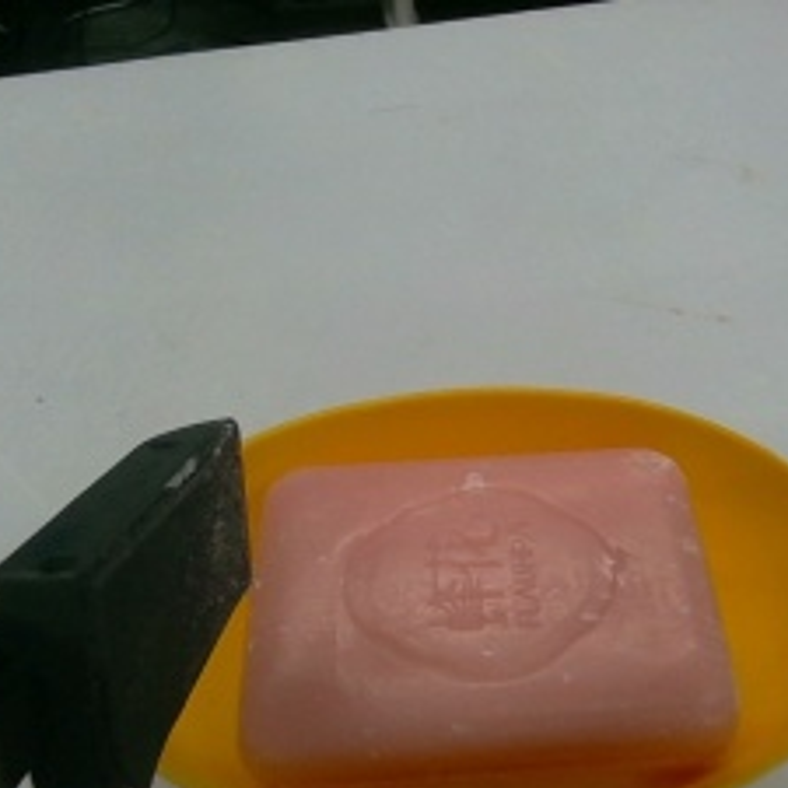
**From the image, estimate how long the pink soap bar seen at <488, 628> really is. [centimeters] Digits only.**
7.4

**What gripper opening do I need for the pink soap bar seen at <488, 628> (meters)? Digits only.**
0.050

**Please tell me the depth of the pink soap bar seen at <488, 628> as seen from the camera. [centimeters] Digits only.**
11.9

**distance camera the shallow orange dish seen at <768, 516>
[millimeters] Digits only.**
138

